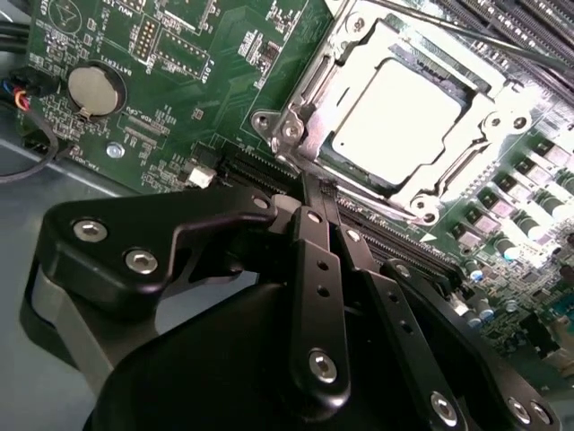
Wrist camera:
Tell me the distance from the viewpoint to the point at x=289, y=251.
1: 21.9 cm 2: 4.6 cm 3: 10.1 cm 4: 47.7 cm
3: 10.1 cm
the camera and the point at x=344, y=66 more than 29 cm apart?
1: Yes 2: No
2: No
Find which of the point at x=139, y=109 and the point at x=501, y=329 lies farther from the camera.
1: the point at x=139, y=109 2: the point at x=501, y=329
2: the point at x=501, y=329
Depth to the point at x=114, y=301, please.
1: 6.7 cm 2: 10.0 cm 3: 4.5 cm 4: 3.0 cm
1: 6.7 cm
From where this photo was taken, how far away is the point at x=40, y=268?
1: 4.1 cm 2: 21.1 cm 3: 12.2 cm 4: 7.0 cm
4: 7.0 cm
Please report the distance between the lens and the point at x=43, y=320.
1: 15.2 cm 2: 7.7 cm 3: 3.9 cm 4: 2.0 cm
2: 7.7 cm
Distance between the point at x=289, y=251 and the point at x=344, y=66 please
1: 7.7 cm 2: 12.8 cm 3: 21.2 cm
1: 7.7 cm
